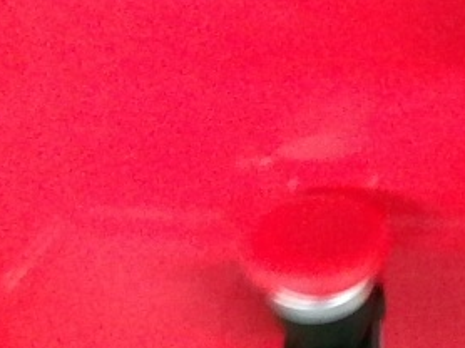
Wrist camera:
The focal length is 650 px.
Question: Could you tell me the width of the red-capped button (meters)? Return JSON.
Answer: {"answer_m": 0.036}

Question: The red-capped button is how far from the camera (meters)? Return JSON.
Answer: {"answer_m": 0.169}

